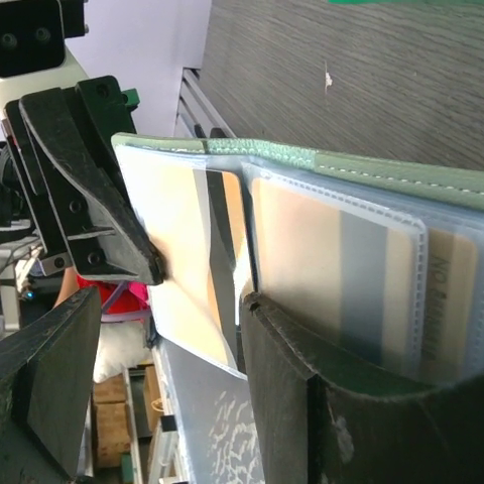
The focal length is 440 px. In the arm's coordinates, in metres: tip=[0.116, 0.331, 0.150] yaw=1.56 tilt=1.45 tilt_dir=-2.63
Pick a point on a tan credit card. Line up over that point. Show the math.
Tan credit card: pixel (185, 242)
Spot straight below the gripper: (222, 300)
Error right in the image ≈ -0.007 m
Error up in the image ≈ 0.021 m
Image right, in the arm's axes = (cos(yaw), sin(yaw)) = (cos(1.56), sin(1.56)) = (0.011, 1.000)
Image up, in the arm's axes = (-sin(yaw), cos(yaw)) = (-1.000, 0.011)
Move = error right · image right + error up · image up = -0.007 · (0.011, 1.000) + 0.021 · (-1.000, 0.011) = (-0.021, -0.007) m
New position = tip + move = (0.116, 0.331) + (-0.021, -0.007) = (0.095, 0.324) m
Distance to move = √((-0.021)² + (-0.007)²) = 0.022 m
Already lined up (within 0.02 m)? 0.022 ≥ 0.02, so no
